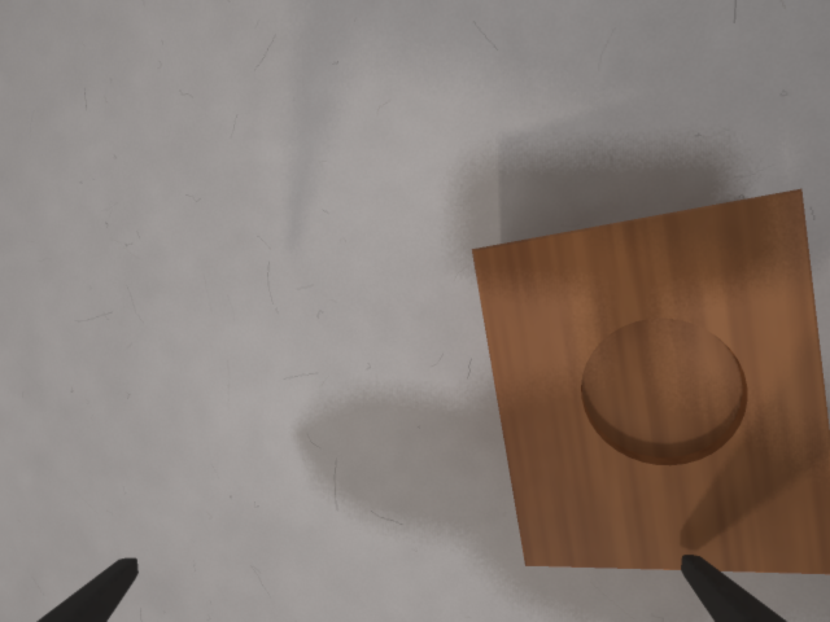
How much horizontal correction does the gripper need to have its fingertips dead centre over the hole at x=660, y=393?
5.5 cm

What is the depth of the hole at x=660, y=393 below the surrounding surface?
0.4 cm

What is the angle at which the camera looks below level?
69 deg

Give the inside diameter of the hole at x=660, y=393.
3.0 cm

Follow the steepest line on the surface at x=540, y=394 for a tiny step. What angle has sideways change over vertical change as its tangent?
90 deg

